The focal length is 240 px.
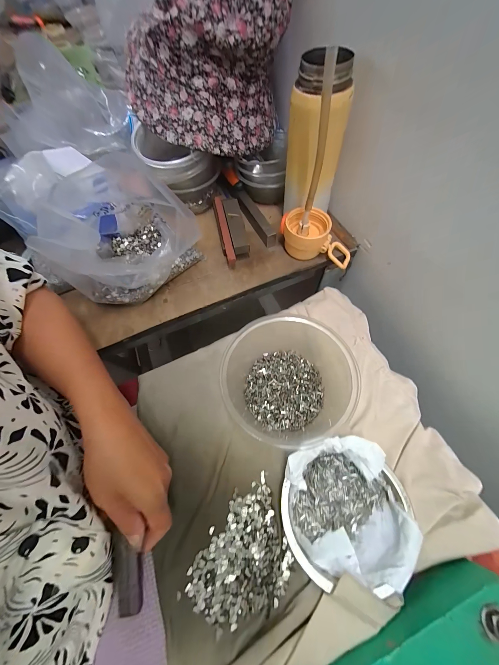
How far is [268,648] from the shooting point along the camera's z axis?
0.198m

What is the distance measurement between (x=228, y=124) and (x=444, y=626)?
0.569m

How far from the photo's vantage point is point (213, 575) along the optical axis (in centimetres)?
23.3

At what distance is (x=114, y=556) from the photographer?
0.745 ft

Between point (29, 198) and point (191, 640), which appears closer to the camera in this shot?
point (191, 640)

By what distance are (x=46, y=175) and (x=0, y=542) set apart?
391 mm

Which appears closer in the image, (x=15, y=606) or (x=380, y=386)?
(x=15, y=606)

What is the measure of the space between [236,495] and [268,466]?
0.147 ft

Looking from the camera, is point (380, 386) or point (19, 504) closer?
point (19, 504)

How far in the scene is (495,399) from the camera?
0.302 m

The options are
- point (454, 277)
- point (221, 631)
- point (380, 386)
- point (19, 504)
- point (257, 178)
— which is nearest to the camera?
point (19, 504)

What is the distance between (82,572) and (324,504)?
22.4cm

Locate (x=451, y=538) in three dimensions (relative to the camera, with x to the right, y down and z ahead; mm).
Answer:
(193, 197, 230)

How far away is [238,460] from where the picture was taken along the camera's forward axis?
27.5 cm

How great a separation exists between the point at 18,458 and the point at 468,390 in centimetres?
47.1

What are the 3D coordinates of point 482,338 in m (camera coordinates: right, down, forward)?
(0.279, 0.007, 0.288)

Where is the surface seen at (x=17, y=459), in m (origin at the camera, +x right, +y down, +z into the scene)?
(-0.154, 0.085, 0.160)

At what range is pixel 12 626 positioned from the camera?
0.172m

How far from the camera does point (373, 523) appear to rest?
0.247m

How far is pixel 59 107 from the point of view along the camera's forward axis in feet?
1.061

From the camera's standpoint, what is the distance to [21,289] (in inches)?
9.19

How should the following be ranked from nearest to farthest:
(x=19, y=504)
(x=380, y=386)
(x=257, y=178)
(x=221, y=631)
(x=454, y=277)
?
(x=19, y=504), (x=221, y=631), (x=454, y=277), (x=380, y=386), (x=257, y=178)

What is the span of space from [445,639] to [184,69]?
0.609m
